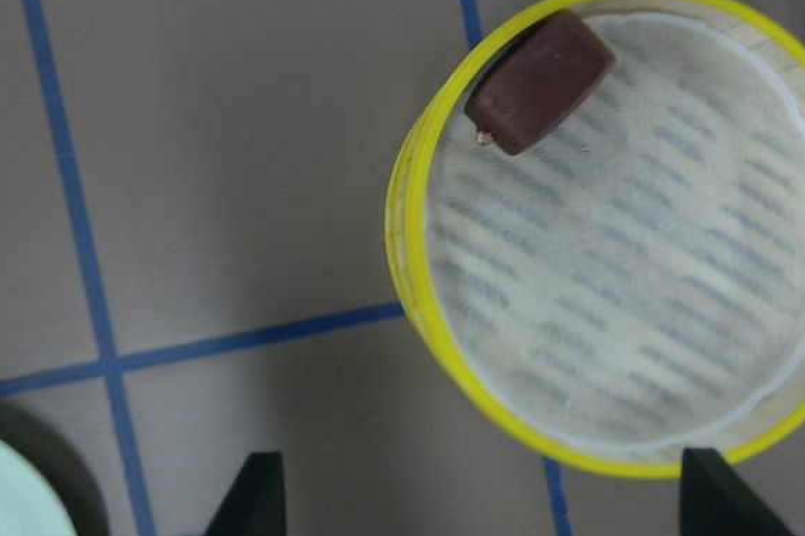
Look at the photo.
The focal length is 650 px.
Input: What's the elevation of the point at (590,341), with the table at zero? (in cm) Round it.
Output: 9 cm
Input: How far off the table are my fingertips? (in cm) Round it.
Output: 23 cm
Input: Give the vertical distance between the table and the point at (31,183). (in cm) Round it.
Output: 0 cm
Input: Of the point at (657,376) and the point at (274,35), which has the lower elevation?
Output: the point at (274,35)
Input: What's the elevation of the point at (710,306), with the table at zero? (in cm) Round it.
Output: 9 cm
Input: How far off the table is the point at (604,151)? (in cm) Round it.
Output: 9 cm
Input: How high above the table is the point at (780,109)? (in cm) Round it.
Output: 10 cm
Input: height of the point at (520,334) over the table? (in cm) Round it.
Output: 9 cm
